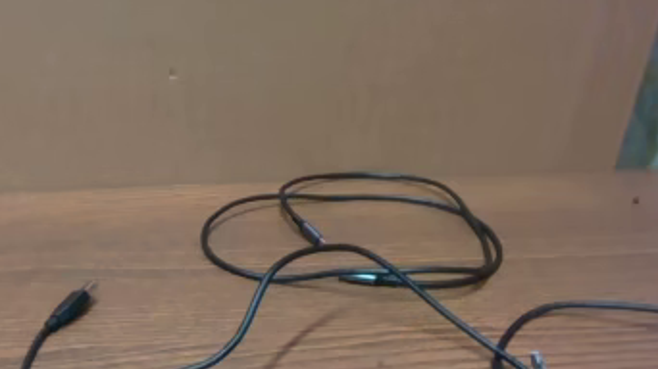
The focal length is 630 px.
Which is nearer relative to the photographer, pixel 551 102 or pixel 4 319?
pixel 4 319

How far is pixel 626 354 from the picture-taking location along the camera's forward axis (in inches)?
16.95

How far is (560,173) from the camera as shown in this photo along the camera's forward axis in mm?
717

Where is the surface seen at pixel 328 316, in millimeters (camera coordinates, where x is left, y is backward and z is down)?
(2, -437, 91)

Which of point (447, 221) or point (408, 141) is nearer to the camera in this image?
point (447, 221)

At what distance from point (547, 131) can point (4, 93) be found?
1.795ft

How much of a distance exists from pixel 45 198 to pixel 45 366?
255 millimetres

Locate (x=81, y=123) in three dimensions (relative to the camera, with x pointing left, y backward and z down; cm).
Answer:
(23.9, -57.6, -6.0)

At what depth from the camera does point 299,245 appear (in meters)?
0.528

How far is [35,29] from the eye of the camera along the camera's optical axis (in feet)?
1.750

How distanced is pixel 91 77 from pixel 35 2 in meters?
0.082

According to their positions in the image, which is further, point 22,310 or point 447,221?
point 447,221

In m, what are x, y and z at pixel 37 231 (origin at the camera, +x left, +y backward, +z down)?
(0.255, -0.512, 0.041)

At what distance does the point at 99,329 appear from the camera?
397 mm

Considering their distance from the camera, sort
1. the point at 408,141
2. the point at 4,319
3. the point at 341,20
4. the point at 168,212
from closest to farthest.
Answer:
the point at 4,319 → the point at 168,212 → the point at 341,20 → the point at 408,141

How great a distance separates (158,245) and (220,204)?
0.308ft

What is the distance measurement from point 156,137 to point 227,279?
20.1 cm

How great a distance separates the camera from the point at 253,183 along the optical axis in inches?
25.04

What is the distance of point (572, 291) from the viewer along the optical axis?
0.496 m

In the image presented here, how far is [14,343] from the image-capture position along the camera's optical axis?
375 mm

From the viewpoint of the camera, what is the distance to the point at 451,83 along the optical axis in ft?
2.142

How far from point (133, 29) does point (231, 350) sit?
321mm

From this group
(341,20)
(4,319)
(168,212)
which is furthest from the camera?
(341,20)
